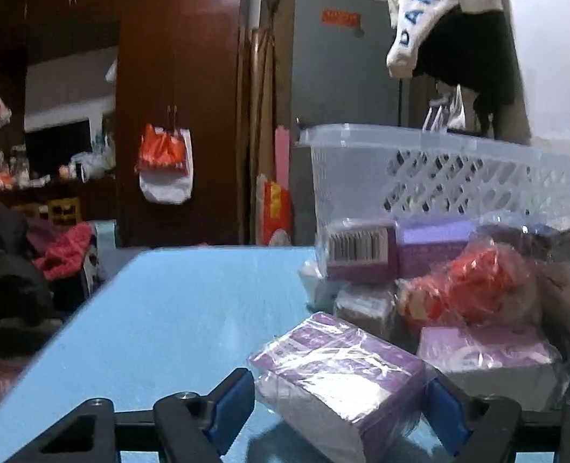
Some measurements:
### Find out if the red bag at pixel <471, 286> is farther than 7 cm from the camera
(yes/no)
Yes.

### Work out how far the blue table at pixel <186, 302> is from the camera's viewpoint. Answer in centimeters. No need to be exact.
~30 cm.

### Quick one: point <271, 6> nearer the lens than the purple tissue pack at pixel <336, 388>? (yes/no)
No.

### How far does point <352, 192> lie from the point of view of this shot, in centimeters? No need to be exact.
~30 cm.

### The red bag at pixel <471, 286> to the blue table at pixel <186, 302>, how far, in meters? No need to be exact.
~0.21 m.

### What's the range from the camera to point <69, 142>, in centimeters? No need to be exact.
~257 cm.

